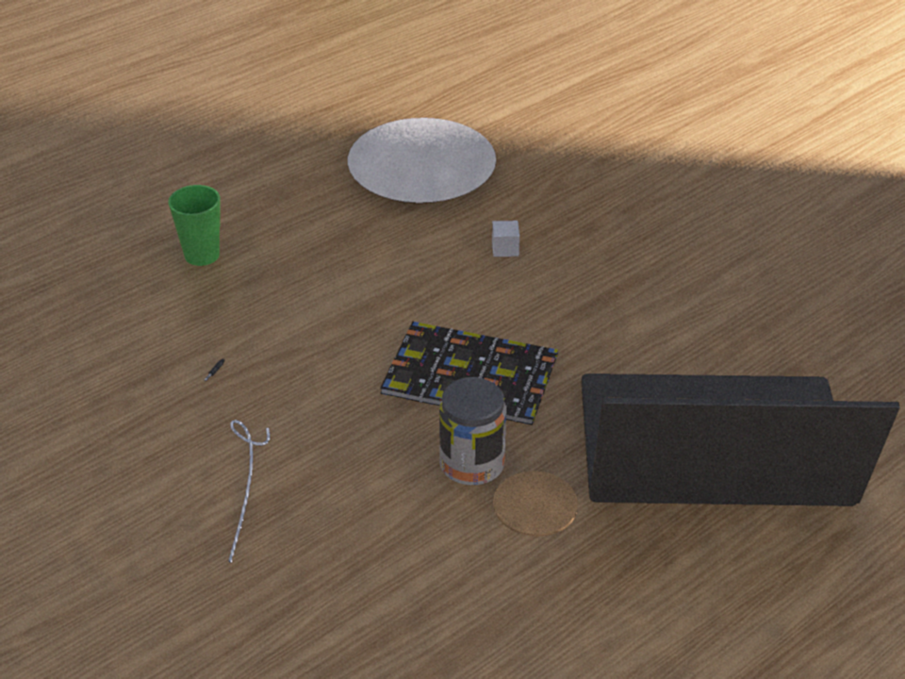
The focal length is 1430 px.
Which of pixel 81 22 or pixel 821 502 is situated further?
pixel 81 22

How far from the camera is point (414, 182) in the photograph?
216.1cm

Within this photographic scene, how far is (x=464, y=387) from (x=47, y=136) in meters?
0.961

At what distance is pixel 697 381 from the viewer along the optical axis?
1.822 m

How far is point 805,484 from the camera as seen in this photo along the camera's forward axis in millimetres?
1641

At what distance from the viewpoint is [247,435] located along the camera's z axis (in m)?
1.763

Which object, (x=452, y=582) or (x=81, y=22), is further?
(x=81, y=22)

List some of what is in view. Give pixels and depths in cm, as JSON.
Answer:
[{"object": "block", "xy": [505, 239], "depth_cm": 201.3}, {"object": "jar", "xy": [472, 431], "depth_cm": 163.9}]

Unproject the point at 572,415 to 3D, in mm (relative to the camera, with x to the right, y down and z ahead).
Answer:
(151, 95, 1792)

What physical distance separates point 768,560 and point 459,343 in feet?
1.637

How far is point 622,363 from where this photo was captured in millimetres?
1865

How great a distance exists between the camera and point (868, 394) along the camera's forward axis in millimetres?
1821

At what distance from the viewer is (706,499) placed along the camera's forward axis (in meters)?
1.671

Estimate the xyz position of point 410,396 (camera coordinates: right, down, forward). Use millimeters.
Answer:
(-53, 72, 1811)

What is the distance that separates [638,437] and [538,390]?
261 mm

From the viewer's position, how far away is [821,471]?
1.620m

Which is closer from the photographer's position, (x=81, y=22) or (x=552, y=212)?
(x=552, y=212)

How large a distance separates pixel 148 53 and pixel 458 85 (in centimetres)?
54.1
